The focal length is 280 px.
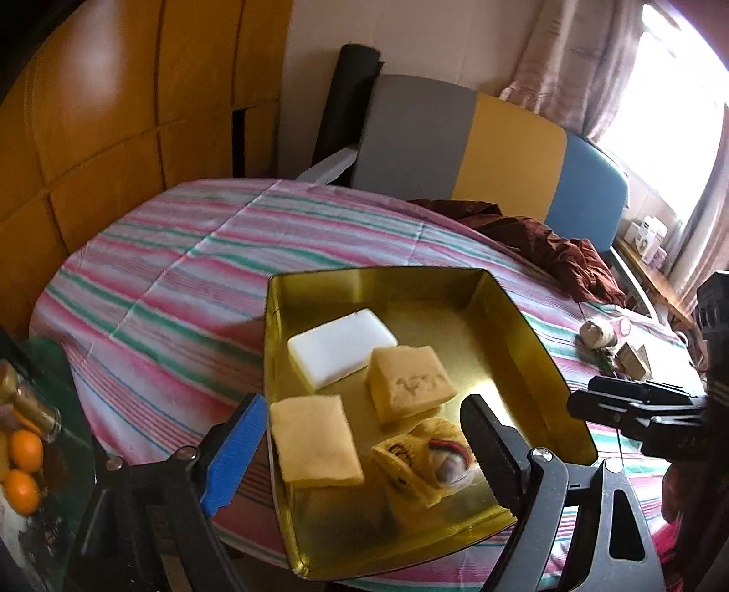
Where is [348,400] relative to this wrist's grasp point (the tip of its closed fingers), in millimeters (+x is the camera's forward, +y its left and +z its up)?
(120, 13, -41)

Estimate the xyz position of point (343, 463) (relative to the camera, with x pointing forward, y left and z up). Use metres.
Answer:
(0.177, 0.014, -0.101)

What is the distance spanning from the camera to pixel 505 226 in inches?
20.15

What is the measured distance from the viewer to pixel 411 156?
0.879m

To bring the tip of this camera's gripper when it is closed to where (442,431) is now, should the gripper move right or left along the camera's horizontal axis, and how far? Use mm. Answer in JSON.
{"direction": "right", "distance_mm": 58}

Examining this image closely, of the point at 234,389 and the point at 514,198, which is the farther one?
the point at 514,198

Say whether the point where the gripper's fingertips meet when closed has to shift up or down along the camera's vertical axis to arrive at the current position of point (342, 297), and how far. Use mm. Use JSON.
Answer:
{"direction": "up", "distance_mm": 60}

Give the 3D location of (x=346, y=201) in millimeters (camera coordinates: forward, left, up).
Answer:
(537, 35, 239)

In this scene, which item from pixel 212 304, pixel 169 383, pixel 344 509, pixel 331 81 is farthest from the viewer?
pixel 331 81

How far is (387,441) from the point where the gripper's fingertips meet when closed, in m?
0.095

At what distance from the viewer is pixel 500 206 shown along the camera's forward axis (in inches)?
34.95

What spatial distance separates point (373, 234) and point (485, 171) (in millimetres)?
681

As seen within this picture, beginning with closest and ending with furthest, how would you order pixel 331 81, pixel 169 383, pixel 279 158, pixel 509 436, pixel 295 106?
pixel 509 436, pixel 169 383, pixel 331 81, pixel 295 106, pixel 279 158

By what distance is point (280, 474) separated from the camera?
0.169 meters

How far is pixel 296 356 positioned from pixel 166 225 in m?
0.415

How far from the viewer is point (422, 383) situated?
0.236 metres

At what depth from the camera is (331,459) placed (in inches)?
6.98

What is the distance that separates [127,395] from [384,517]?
271 millimetres

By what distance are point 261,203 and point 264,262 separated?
209 mm

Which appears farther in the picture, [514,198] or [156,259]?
[514,198]

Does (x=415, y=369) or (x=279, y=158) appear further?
(x=279, y=158)

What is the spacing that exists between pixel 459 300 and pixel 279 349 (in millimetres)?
244

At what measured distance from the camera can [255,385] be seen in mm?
248

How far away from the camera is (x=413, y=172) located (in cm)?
90.9

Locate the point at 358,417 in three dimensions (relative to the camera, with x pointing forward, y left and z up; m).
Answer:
(0.241, 0.004, -0.089)

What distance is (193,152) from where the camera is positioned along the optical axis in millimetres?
690

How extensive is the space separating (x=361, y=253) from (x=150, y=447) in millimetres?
369
